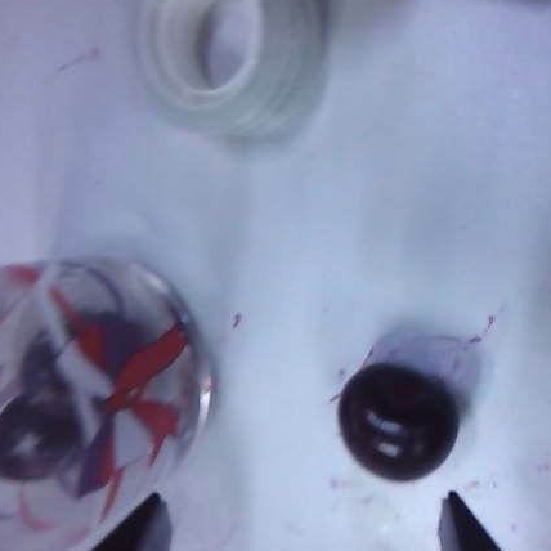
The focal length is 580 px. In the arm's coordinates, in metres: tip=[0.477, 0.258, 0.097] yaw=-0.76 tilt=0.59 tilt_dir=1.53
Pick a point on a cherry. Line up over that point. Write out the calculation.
Cherry: pixel (397, 420)
Going straight down, the gripper lands at: (389, 418)
Error right in the image: about 0.002 m
Error up in the image: about -0.001 m
Image right, in the arm's axes = (cos(yaw), sin(yaw)) = (cos(-0.76), sin(-0.76)) = (0.725, -0.689)
Image up, in the arm's axes = (-sin(yaw), cos(yaw)) = (0.689, 0.725)
Move = error right * image right + error up * image up = 0.002 * (0.725, -0.689) + (-0.001) * (0.689, 0.725) = (0.001, -0.002) m
New position = tip + move = (0.477, 0.258) + (0.001, -0.002) = (0.478, 0.256) m
Length of the move = sqrt(0.001^2 + (-0.002)^2) = 0.002 m
Lined up before moving (within 0.02 m)? 0.002 < 0.02, so yes
